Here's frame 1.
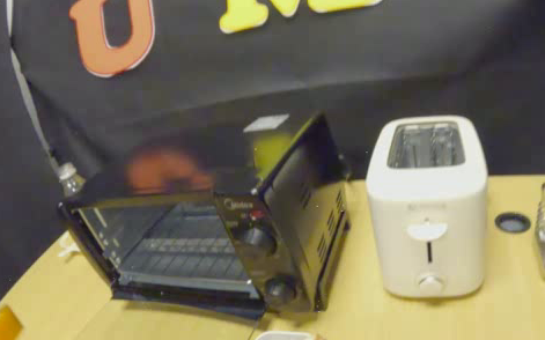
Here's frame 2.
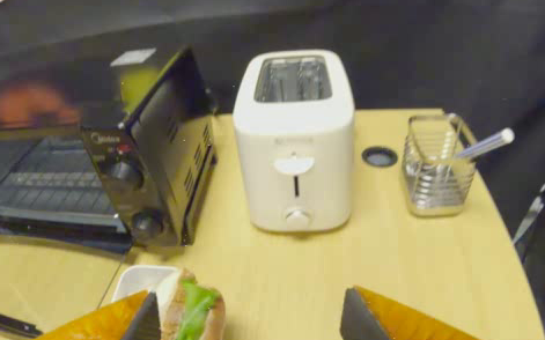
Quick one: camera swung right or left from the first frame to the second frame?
Right
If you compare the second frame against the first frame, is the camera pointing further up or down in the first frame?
Up
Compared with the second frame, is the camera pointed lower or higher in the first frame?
Higher
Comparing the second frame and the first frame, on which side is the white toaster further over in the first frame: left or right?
Right
